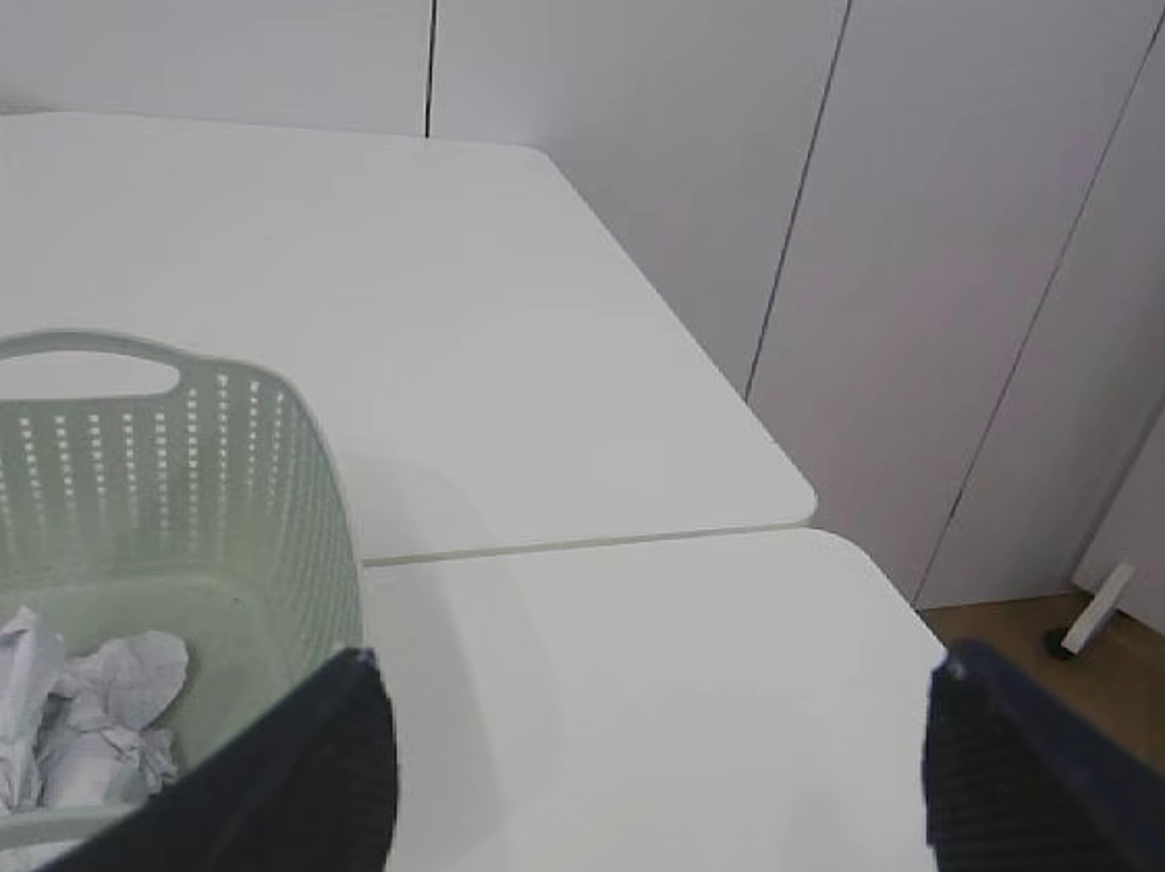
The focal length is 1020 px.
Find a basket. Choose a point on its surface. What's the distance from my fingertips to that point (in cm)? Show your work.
Where the fingertips would meet: pixel (657, 671), depth ≈ 12.1 cm
Basket: pixel (179, 509), depth ≈ 40.0 cm
Ahead = object depth − fingertip depth = 40.0 − 12.1 = 27.9 cm
Right of the fingertips ≈ -18.9 cm
Down from the fingertips ≈ -0.5 cm
Total distance = √(ahead² + right² + down²) = √(27.9² + (-18.9)² + (-0.5)²) = 33.7 cm
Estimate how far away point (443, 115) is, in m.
0.946
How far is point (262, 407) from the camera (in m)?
0.385
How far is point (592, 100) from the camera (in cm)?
98.6
